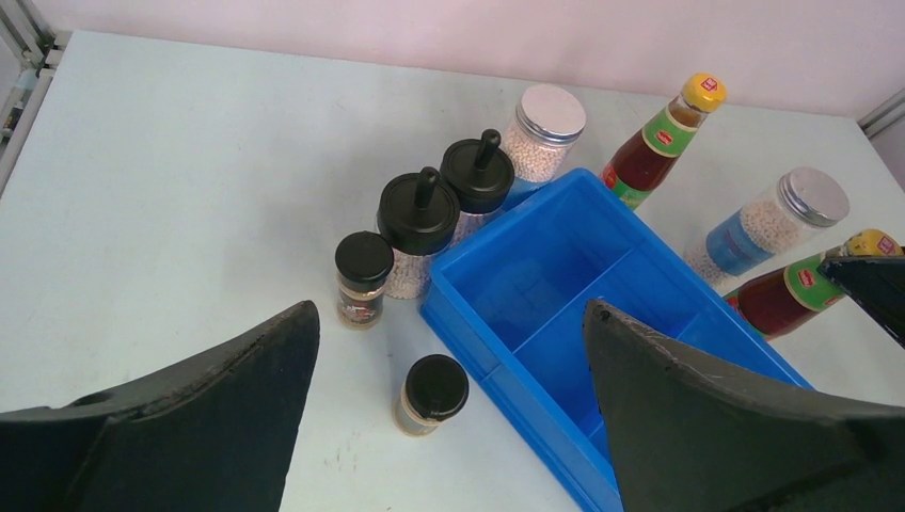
What's the approach distance from the fingertips to the blue tray at [567, 251], in millimetres?
=> 231 millimeters.
What's the approach distance from the fingertips to the small black-lidded spice jar at [363, 256], in millimetres?
=> 124 millimeters.
Exercise: find the lateral displacement from the fingertips to the small black-lidded spice jar at [363, 256]. In millimetres, please.
=> 62 millimeters to the left.
